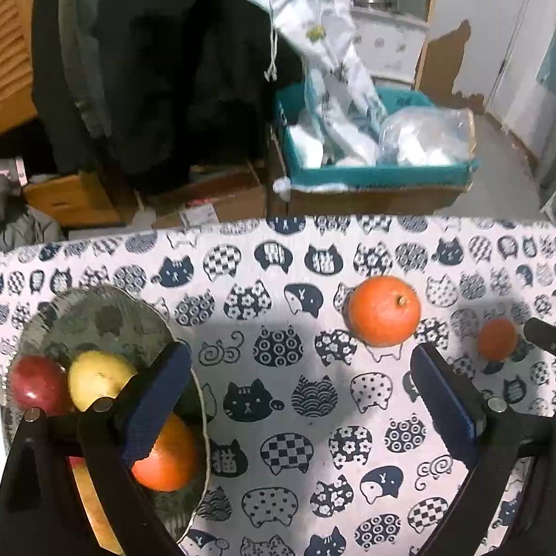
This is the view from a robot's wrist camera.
The physical width of the small orange seen at <383, 307> comes out to 6.0cm.
Between the teal box seen at <289, 100> and the small orange seen at <383, 307>, the one more in the foreground is the small orange.
